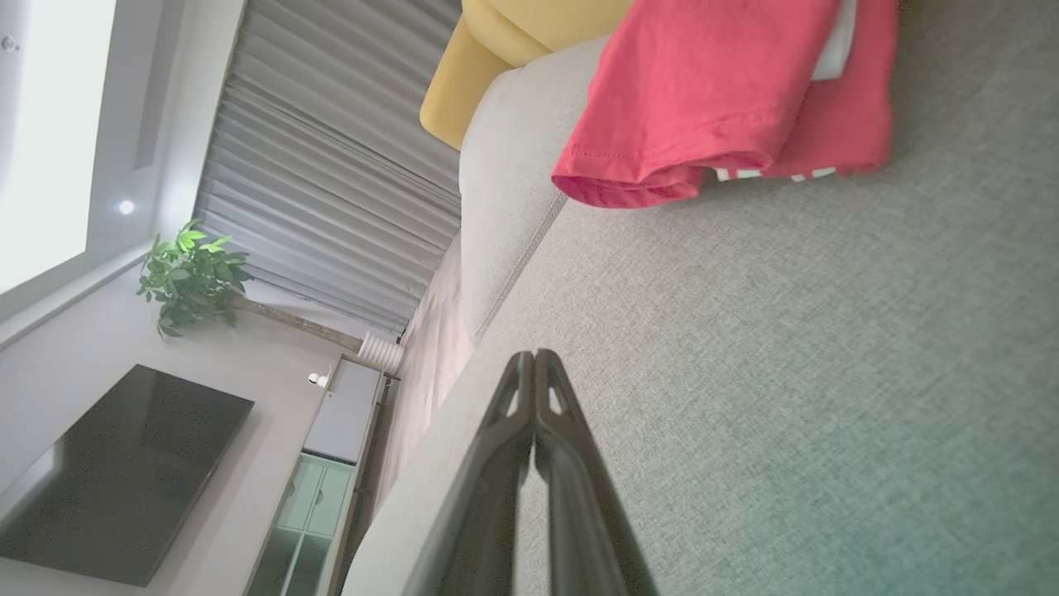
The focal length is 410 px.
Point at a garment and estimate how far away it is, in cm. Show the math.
Pixel: (712, 91)
Edges: (587, 104), (889, 104)
Size in pixels = 889 - 587 = 302 px
Actual size ≈ 12.8 cm
Depth = focal length · actual size / size in pixels = 410 · 12.8 / 302 = 17.4 cm
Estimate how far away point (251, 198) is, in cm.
347.9
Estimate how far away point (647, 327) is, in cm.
20.4
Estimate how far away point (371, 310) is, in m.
4.168
